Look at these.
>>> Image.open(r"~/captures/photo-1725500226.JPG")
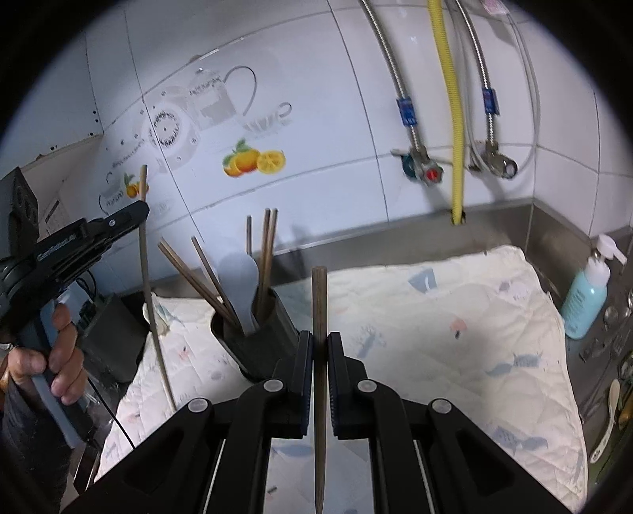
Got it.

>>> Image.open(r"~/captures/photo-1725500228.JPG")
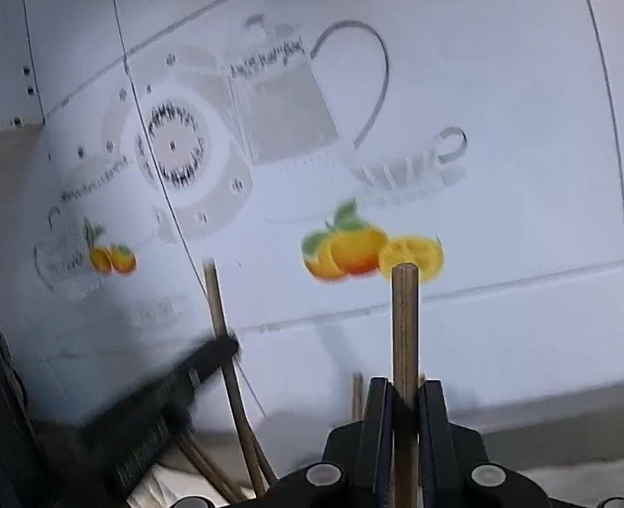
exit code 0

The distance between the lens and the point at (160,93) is 30.0 cm.
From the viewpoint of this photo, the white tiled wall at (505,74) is 22.5 cm away.
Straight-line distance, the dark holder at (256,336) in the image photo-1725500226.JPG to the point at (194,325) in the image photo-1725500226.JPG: 29.1 cm.
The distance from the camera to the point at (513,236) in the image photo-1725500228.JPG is 26.0 cm.
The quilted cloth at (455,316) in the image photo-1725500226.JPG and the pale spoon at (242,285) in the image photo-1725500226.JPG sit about 31.4 cm from each other.
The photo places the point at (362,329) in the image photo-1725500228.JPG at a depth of 32.2 cm.
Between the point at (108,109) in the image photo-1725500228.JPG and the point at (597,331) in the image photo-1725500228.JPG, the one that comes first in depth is the point at (597,331) in the image photo-1725500228.JPG.
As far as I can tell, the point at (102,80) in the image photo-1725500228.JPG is 31.1 cm from the camera.
